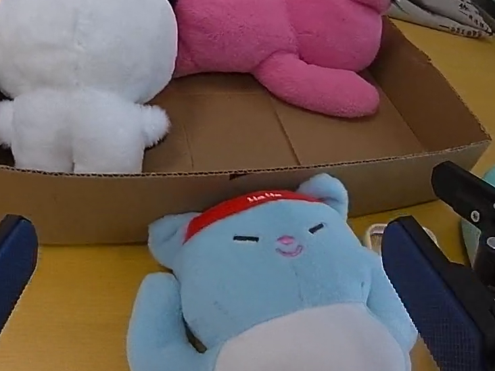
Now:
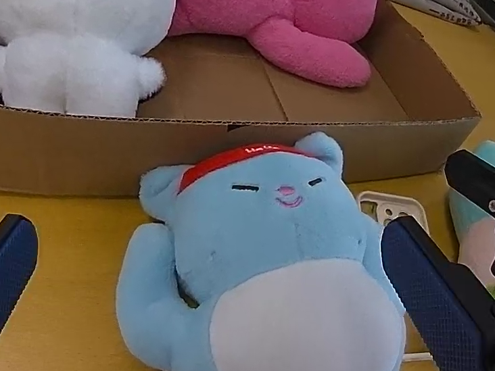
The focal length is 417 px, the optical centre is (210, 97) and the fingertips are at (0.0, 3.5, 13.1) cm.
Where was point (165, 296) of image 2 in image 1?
[173, 341]
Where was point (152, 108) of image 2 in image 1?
[158, 155]
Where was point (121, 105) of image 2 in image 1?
[127, 156]
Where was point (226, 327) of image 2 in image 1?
out of view
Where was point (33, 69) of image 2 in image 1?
[39, 124]
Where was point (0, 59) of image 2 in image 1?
[7, 114]
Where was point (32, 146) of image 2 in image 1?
[41, 202]
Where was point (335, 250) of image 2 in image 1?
[336, 295]
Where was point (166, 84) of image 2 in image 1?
[172, 130]
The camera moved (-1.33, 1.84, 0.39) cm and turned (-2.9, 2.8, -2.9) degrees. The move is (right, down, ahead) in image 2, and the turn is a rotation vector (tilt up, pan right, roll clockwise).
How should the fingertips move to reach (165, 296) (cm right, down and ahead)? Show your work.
Same point in image 1: (173, 341)
Lens distortion: too large to triangulate
Depth ≈ 20.3 cm
Right of the camera ≈ -2.4 cm
Down from the camera ≈ 10.6 cm
Offset = (right, down, depth) - fingertips = (-2.4, 10.6, 20.3) - (0.0, 3.5, 13.1) = (-2.4, 7.1, 7.2) cm
Between the fingers? no
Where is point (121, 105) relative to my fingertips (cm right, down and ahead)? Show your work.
Same point in image 1: (127, 156)
Lens distortion: small
With the camera's turn undone = (127, 156) rotated by (2.9, -2.8, 2.9) degrees = (104, 130)
Disparity in y = 130 - 105 = 25 px
Pixels from centre = 130 - 97 = 33 px
Depth = (focal length · move down - pixels from centre · move ahead) / disparity = (417 · 1.84 - 33 · 0.39) / 25 = (767.28 - 12.87) / 25 = 754.41 / 25 = 30.2 cm
Right of the camera = (x - centre x) · depth / focal length = (121 - 210) · 30.2 / 417 = -6.4 cm
Down from the camera = (y - centre y) · depth / focal length = (105 - 97) · 30.2 / 417 = 0.6 cm
Offset = (right, down, depth) - fingertips = (-6.4, 0.6, 30.2) - (0.0, 3.5, 13.1) = (-6.4, -2.9, 17.1) cm
Between the fingers? no
